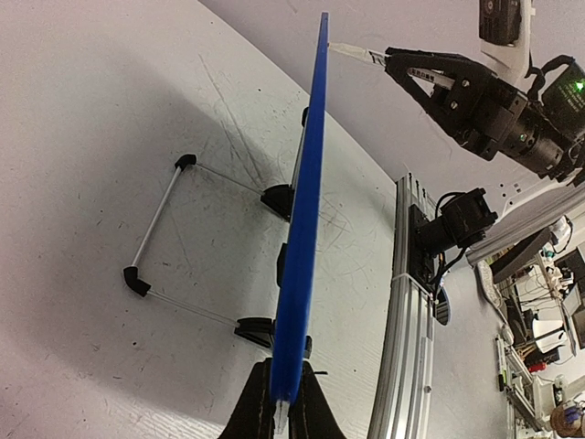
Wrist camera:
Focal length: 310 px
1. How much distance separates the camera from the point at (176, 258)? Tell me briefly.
The depth of the point at (176, 258) is 25.9 cm.
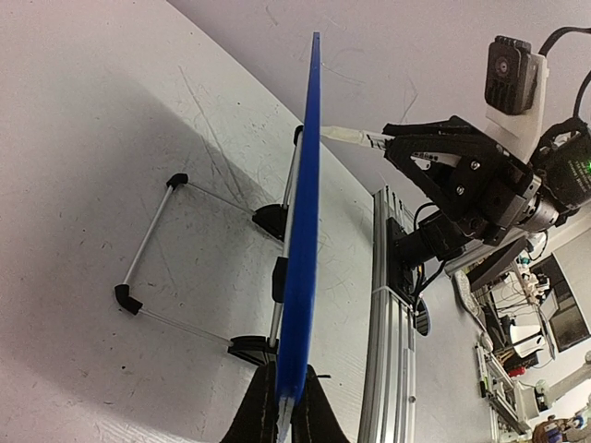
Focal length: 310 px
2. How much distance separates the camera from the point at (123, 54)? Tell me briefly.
The depth of the point at (123, 54) is 35.4 cm.
